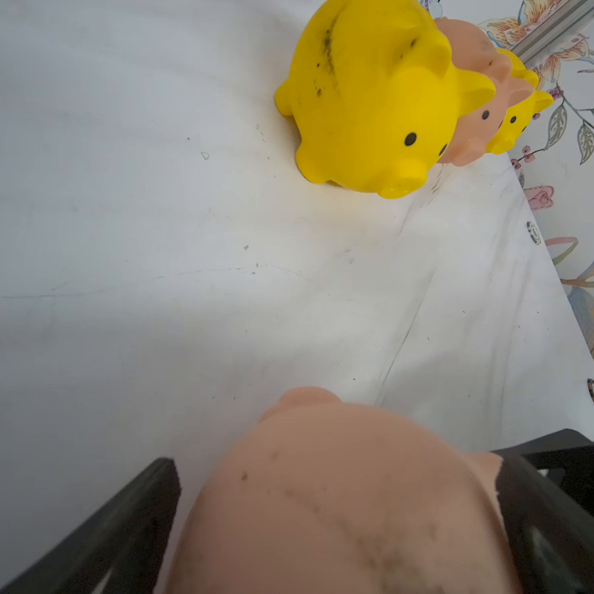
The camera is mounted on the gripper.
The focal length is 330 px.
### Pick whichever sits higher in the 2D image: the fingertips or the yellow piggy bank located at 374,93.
The yellow piggy bank located at 374,93 is higher in the 2D image.

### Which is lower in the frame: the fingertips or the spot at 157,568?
The spot at 157,568 is lower in the frame.

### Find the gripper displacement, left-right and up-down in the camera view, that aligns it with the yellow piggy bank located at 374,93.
Getting the TCP in line with the yellow piggy bank located at 374,93 takes 1 in to the right and 4 in up.

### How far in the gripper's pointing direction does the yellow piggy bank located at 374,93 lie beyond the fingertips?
Along the gripper's pointing direction, the yellow piggy bank located at 374,93 lies ahead of the fingertips by 5 in.

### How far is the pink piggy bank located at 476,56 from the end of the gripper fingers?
The gap from the gripper tips to the pink piggy bank located at 476,56 is around 12 in.

